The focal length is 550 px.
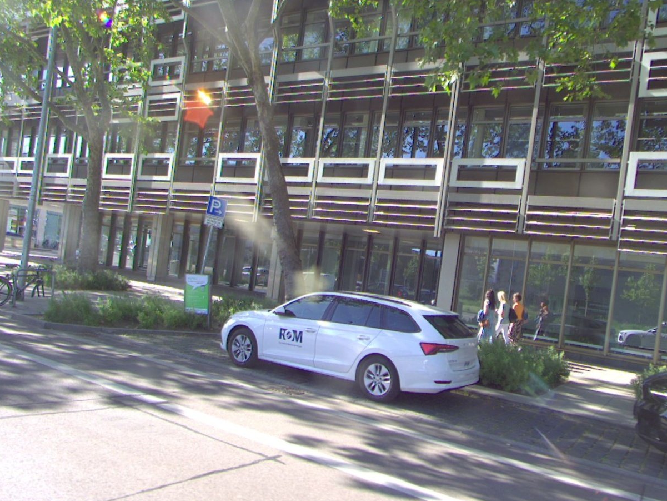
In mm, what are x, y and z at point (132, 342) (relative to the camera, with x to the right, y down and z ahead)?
(-3807, 1694, 10631)

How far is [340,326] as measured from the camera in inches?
327

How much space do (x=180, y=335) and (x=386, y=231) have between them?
9.99m

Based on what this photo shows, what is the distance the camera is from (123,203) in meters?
25.8

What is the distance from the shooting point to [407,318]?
307 inches

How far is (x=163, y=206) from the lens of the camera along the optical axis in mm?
24314

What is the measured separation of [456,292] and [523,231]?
124 inches

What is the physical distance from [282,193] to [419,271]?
901cm

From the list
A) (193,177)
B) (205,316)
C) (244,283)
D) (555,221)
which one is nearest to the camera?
(205,316)

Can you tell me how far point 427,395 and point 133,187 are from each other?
20.4m

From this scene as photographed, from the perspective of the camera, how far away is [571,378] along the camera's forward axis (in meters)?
11.6

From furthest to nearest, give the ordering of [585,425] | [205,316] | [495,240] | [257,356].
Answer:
[495,240]
[205,316]
[257,356]
[585,425]

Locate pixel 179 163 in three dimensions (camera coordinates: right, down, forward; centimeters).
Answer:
(-689, -372, 2568)

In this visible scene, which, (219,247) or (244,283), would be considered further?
(244,283)

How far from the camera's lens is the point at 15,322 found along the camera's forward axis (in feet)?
37.5

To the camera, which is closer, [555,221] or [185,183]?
[555,221]

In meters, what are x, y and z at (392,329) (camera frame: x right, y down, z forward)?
(0.87, 1.10, 7.84)

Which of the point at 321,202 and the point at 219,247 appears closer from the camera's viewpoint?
the point at 321,202

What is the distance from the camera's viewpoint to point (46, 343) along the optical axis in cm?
939

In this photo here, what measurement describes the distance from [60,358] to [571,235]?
1231 centimetres

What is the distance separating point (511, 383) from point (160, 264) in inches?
807

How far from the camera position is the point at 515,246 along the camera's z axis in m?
17.2

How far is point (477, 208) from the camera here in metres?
16.2
